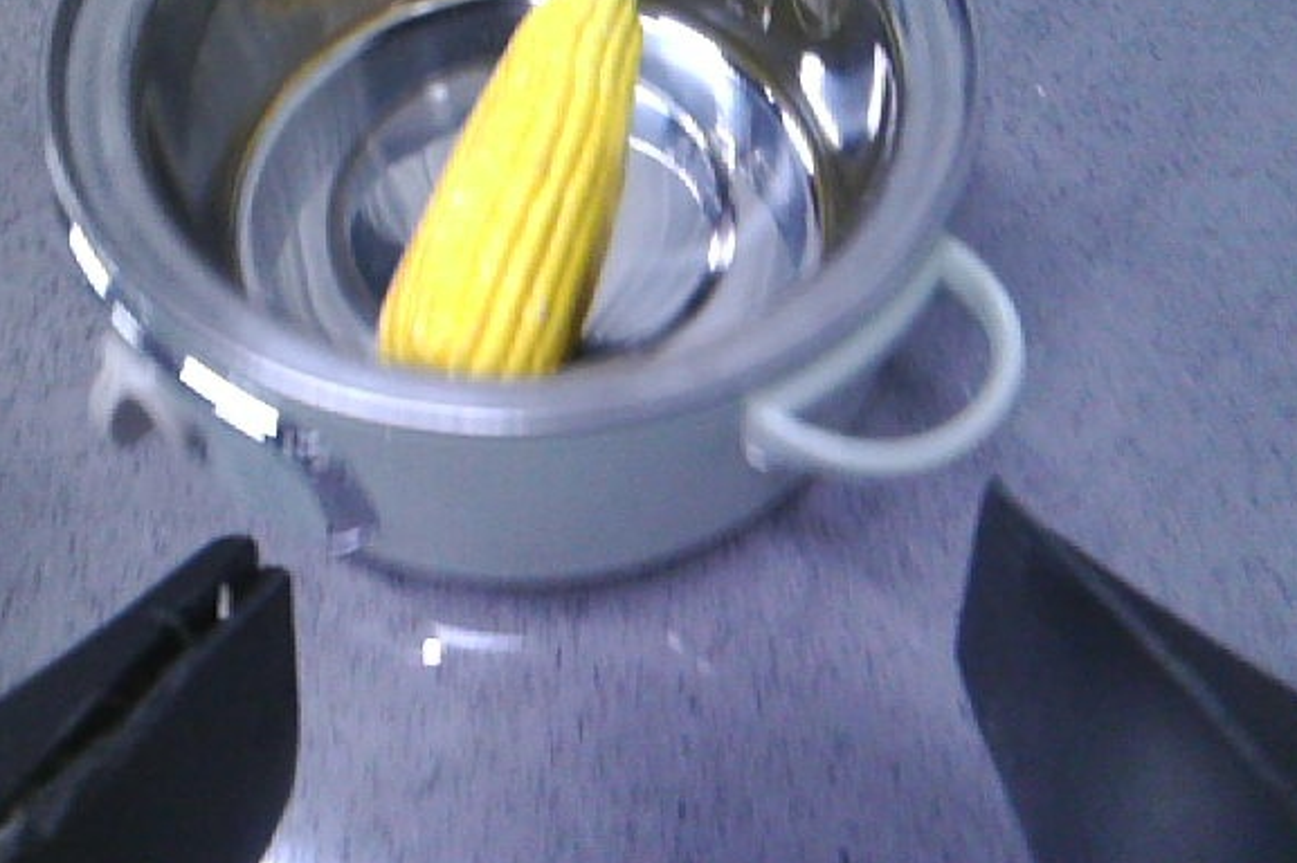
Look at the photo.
Q1. A robot computes the horizontal offset from the pot handle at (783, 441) to the corn in image pixels, with x increasing rightward. Is that offset positive or negative?
A1. negative

Q2. If you nudge a selection box from the corn to the pot handle on this image using arrow keys, do you press right or left?
A2. right

